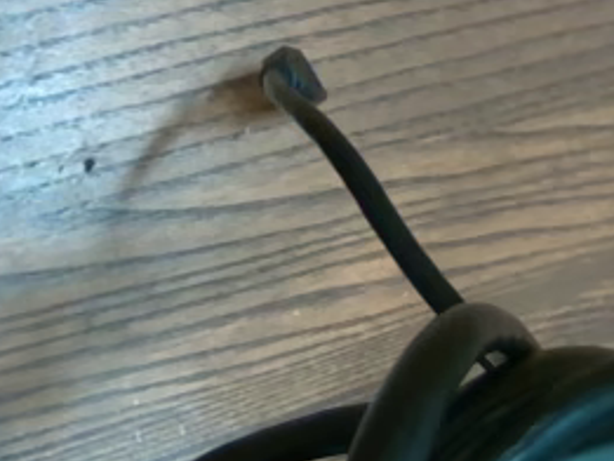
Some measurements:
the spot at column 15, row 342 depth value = 7.6 in
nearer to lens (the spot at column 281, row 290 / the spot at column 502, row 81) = the spot at column 281, row 290
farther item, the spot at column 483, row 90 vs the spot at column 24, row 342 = the spot at column 483, row 90
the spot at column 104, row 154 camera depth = 8.0 in
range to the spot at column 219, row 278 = 8.7 in
